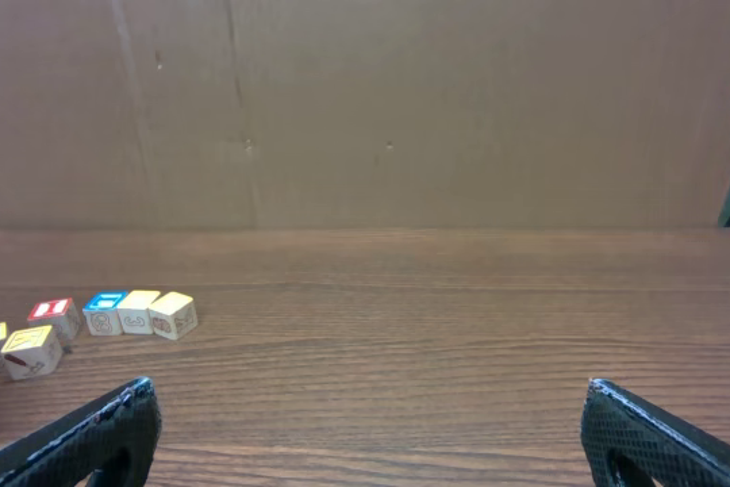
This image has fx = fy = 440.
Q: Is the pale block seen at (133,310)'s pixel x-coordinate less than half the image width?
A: yes
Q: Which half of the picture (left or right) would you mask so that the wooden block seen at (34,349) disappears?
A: left
